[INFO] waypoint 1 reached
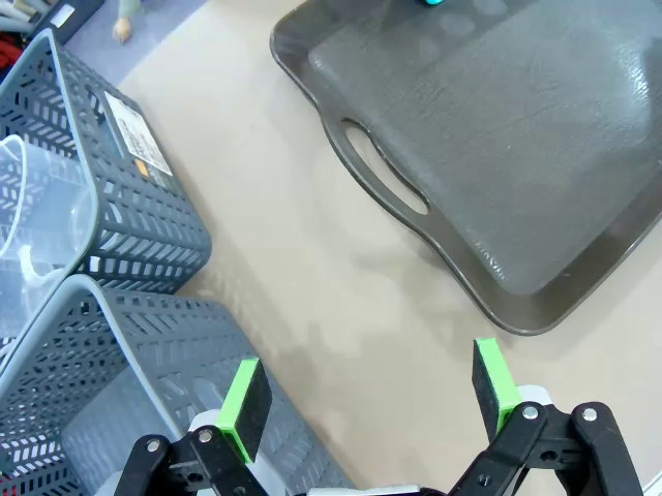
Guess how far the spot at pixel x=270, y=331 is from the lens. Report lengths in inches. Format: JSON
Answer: {"estimate_in": 10.2}
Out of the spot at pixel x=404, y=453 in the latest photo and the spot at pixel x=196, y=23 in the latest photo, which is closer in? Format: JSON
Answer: {"estimate": "spot at pixel x=404, y=453 in the latest photo"}
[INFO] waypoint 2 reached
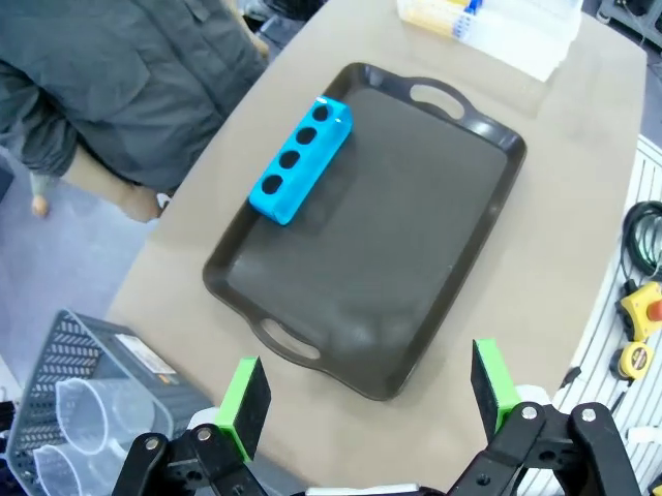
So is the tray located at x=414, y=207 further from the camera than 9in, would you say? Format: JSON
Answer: {"estimate": true}
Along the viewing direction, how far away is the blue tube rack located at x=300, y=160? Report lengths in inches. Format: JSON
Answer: {"estimate_in": 17.5}
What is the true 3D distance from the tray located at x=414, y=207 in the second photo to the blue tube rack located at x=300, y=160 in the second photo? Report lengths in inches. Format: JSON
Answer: {"estimate_in": 6.1}
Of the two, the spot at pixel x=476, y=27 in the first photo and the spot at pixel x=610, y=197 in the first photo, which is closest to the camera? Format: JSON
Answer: {"estimate": "spot at pixel x=610, y=197 in the first photo"}
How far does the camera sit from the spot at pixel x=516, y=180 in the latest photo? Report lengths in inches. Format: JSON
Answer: {"estimate_in": 18.3}
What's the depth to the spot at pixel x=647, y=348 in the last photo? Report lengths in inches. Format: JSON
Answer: {"estimate_in": 18.1}
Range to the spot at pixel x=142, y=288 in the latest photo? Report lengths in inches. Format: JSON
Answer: {"estimate_in": 19.8}
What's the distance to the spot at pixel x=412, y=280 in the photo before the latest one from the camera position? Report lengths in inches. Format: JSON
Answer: {"estimate_in": 9.5}
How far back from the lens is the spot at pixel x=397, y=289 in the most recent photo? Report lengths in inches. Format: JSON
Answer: {"estimate_in": 17.7}
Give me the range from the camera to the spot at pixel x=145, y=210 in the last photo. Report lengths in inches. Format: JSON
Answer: {"estimate_in": 31.9}
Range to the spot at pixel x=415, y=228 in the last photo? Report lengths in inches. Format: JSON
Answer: {"estimate_in": 18.3}
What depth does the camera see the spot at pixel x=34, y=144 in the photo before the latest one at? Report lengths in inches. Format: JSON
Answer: {"estimate_in": 10.8}
